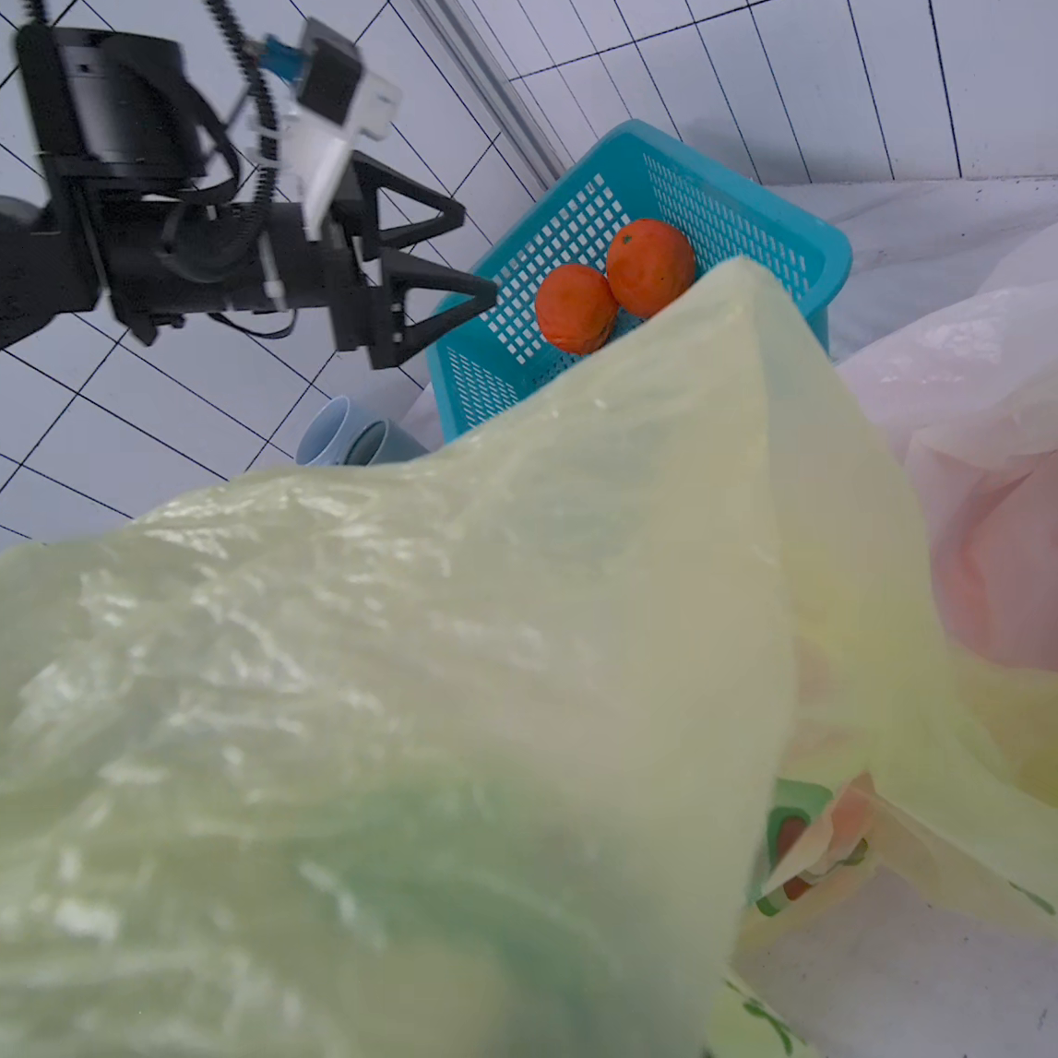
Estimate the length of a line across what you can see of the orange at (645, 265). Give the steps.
True span ≈ 7.0 cm
Endpoints: (613, 291), (683, 236)
Span in pixels = sqrt((683 - 613)^2 + (291 - 236)^2) = 89 px
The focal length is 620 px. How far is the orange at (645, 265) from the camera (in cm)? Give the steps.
Depth = focal length * true span / span in pixels = 620 * 7.0 / 89 = 48.8 cm
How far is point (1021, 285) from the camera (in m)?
0.233
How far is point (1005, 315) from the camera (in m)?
0.218
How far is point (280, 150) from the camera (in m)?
0.329
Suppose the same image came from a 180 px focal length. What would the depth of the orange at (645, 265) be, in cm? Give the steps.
Depth = focal length * true span / span in pixels = 180 * 7.0 / 89 = 14.2 cm
